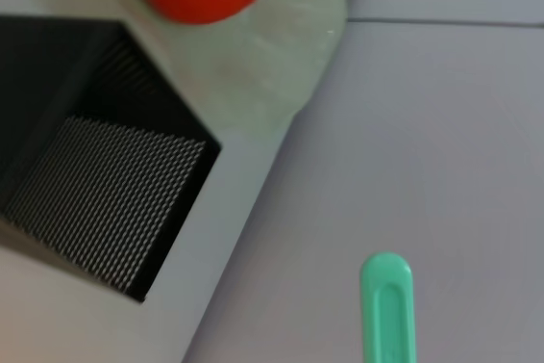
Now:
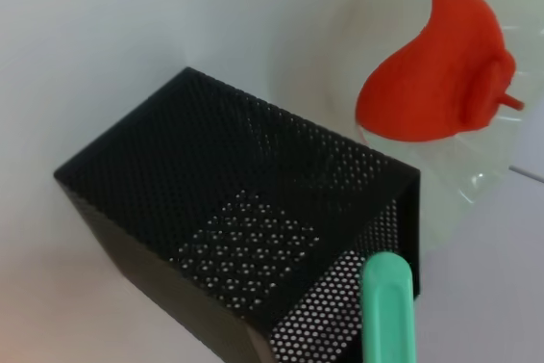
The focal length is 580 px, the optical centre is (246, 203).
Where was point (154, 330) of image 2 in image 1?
[34, 278]
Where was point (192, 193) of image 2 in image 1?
out of view
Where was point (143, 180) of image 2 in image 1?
out of view
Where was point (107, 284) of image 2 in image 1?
out of view
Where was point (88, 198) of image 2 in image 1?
out of view
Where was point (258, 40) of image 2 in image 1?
out of view
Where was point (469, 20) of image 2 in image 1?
out of view
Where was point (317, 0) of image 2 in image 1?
out of view
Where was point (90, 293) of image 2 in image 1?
out of view
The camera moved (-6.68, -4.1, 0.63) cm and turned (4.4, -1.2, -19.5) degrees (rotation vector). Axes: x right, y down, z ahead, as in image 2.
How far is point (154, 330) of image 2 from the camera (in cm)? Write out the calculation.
Same point in image 1: (34, 278)
Lens distortion: small
Corrected for the turn = (34, 278) rotated by (-4.4, 1.2, 19.5) degrees = (25, 249)
Disparity in x = 25 - 154 = -129 px
Pixels from centre = 25 - 246 = -221 px
Depth = (focal length × move right - pixels from centre × move ahead) / disparity = (580 × (-6.68) - (-221) × 0.63) / (-129) = (-3874.4 - (-139.23)) / (-129) = -3735.17 / (-129) = 29.0 cm
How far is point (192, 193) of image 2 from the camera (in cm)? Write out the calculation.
Same point in image 1: out of view, so can't triangulate
Estimated depth ≈ 19.1 cm
